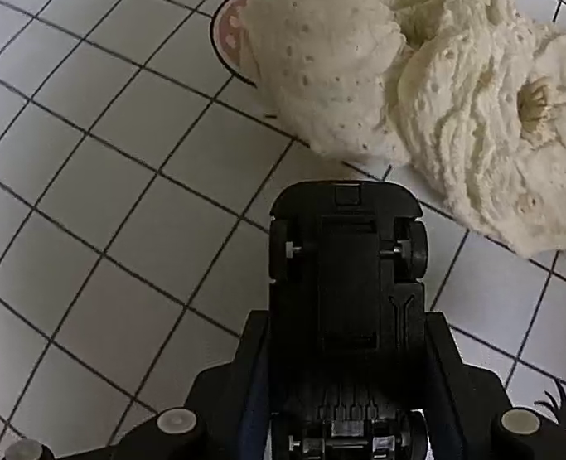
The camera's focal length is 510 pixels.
Checking: how far is the spot at (188,58) from my camera right now? I need it in inches. Just the number.
Answer:
6.3
Checking: how far is the bench located at (12,124) from my camera right now? I need it in inches. Just the number.
Answer:
6.0
Checking: how far is the spot at (139,166) from my camera right now? I need it in inches. Just the number.
Answer:
5.8
